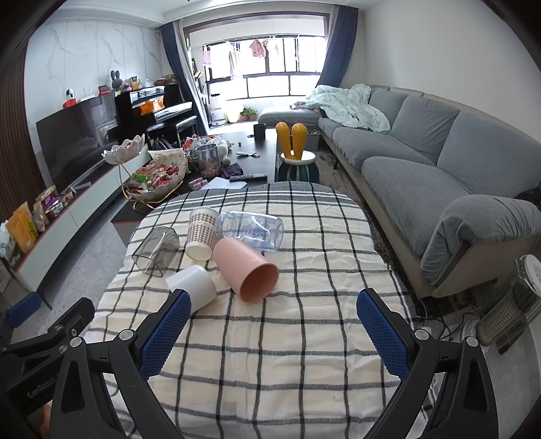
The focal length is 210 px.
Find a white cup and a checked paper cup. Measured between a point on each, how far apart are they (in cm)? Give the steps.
White cup: at (194, 282), depth ~ 28.5 cm
Checked paper cup: at (201, 232), depth ~ 37.5 cm
Gap in the image plane ~ 7.5 cm
Depth gap = 37.5 - 28.5 = 9.0 cm
Distance = sqrt(gap in the image plane**2 + depth gap**2) = sqrt(7.5**2 + 9.0**2) = 11.7 cm
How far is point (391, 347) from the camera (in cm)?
6.7
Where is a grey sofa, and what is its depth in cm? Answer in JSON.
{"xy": [439, 162], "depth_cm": 99.4}
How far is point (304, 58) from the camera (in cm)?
334.7
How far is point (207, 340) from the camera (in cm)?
26.8
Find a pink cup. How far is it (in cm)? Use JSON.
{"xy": [244, 272], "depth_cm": 28.2}
